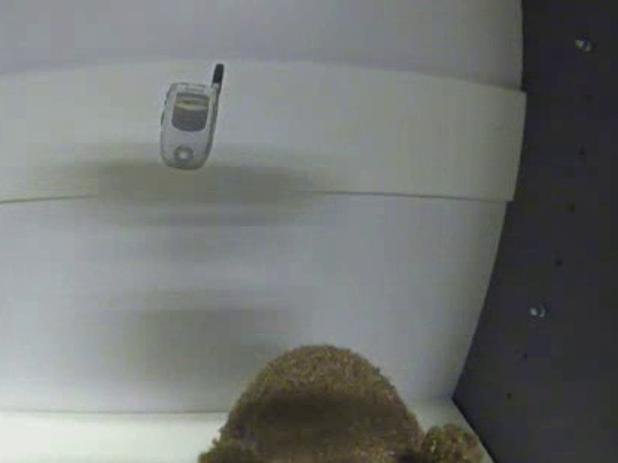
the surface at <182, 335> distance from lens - 0.250 m
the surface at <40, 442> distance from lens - 0.223 m
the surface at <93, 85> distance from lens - 0.202 m
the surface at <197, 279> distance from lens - 0.241 m
